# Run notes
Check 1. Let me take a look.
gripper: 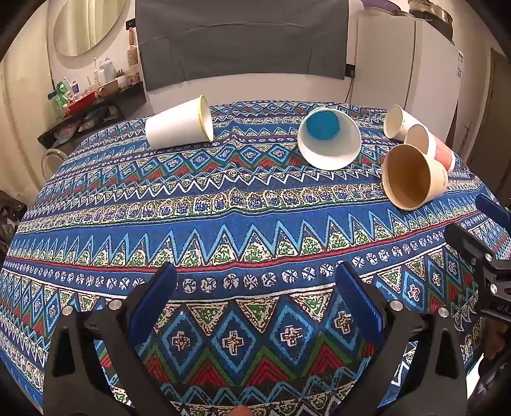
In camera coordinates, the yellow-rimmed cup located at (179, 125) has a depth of 9.1 inches.
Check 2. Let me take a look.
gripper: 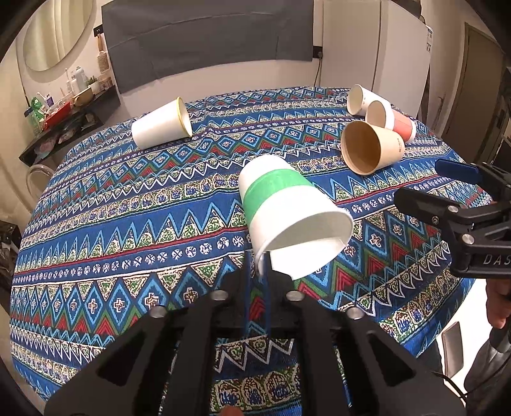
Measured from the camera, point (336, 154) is 10.3 inches away.
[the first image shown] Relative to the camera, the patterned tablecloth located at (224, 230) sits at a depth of 6.4 inches.
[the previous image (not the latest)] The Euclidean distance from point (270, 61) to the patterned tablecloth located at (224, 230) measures 41.1 inches.
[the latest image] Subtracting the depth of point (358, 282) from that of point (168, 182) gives 3.6 inches.
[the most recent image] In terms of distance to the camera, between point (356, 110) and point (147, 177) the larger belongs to point (356, 110).
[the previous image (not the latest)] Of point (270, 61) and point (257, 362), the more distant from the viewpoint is point (270, 61).
